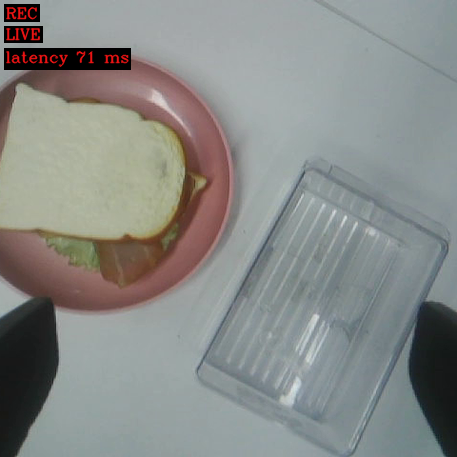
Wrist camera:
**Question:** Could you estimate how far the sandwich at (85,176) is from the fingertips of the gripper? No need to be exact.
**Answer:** 0.25 m.

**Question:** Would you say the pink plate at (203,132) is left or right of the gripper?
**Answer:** Hmm, left.

